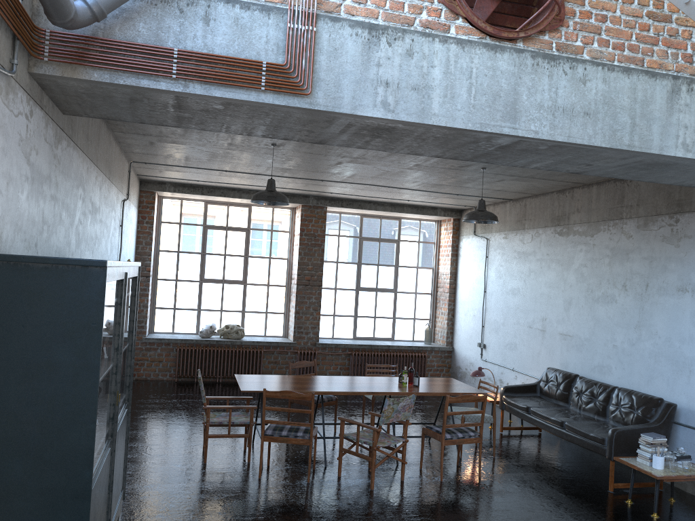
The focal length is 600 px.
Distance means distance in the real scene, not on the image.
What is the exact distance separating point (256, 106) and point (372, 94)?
0.82 meters

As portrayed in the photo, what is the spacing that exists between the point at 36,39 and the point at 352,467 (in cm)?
556

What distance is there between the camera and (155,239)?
41.0 feet

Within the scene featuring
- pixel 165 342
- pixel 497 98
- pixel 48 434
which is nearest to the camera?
pixel 48 434

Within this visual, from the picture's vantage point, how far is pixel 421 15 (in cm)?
448

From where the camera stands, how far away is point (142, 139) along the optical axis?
25.8 feet

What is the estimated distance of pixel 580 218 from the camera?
9.28 m

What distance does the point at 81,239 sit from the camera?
19.3 ft

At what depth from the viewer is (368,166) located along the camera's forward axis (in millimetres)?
8818

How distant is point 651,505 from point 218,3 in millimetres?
6510

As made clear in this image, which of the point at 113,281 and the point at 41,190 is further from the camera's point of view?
the point at 41,190

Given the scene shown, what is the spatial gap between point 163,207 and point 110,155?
5.26 metres

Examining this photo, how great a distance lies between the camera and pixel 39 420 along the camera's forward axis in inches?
127

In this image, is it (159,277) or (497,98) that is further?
(159,277)

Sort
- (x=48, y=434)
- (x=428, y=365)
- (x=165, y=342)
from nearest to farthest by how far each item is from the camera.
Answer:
(x=48, y=434)
(x=165, y=342)
(x=428, y=365)

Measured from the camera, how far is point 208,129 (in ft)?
16.4

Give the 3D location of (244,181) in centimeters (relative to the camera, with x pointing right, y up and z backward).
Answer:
(-189, 146, -1108)

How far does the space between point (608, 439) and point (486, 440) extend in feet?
7.15

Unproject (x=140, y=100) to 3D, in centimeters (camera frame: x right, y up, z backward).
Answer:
(-145, 112, -421)

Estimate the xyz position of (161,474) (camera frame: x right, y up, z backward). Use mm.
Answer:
(-2028, -2330, -6550)

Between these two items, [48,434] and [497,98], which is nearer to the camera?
[48,434]

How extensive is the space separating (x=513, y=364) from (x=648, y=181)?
18.0 feet

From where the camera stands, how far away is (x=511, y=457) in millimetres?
7993
